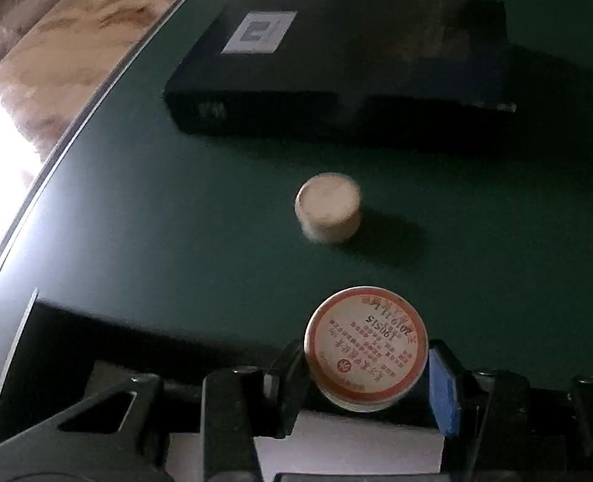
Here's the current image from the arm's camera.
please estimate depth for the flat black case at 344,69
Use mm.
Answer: 311 millimeters.
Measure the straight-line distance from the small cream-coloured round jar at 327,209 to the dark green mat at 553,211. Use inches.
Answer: 6.0 inches.
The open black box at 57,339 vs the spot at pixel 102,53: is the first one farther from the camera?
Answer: No.
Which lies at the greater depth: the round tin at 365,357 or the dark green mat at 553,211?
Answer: The dark green mat.
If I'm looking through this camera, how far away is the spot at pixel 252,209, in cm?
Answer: 31.7 centimeters.
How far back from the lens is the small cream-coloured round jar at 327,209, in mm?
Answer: 277 millimeters.
